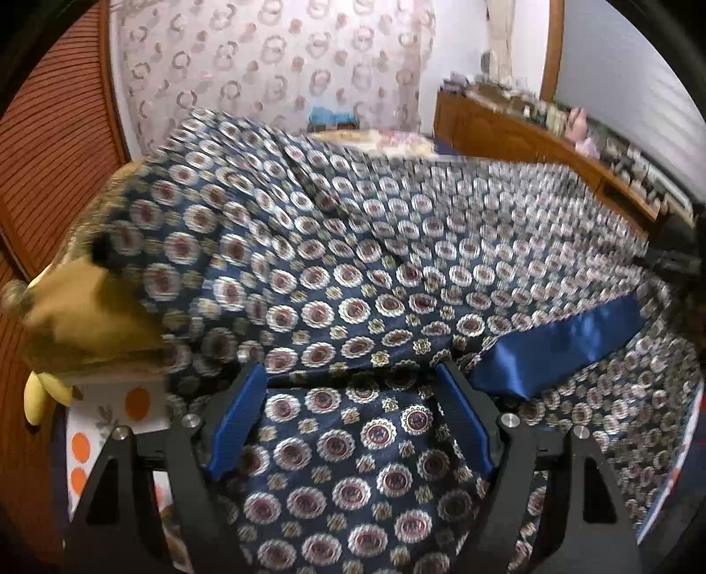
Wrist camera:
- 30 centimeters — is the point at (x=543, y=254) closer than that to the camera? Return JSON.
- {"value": true}
